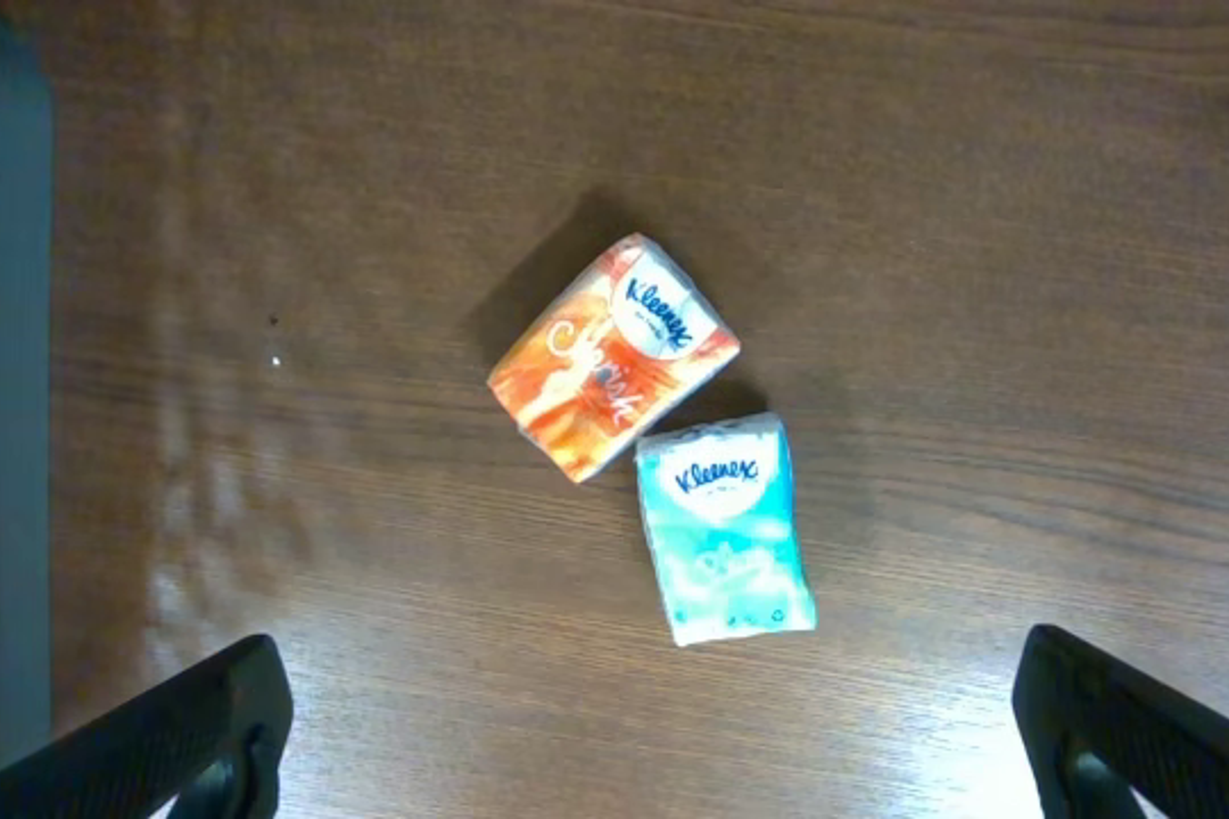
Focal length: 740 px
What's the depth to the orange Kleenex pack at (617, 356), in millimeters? Around 252 mm.
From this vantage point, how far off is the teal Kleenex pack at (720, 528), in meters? I'd say 0.254 m.
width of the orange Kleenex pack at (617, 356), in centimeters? About 5.3 cm across.
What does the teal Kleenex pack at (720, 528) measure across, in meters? Approximately 0.051 m.
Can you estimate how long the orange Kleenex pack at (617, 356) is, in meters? That's around 0.078 m.
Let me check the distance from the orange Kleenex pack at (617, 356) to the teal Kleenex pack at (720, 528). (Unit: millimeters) Approximately 69 mm.
